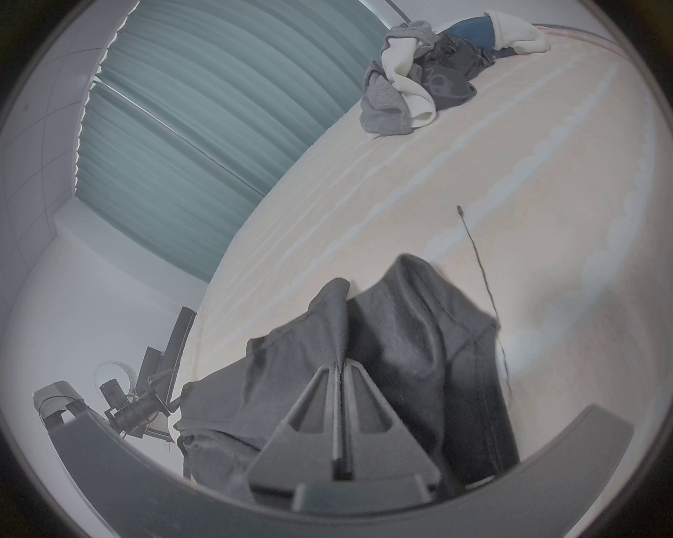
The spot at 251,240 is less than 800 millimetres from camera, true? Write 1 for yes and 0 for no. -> 1
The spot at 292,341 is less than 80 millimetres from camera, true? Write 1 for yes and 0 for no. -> 0
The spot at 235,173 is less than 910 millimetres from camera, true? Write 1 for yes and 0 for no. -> 0
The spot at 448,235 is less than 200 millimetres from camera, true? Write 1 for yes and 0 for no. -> 1
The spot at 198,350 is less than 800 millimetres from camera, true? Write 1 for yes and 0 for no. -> 1
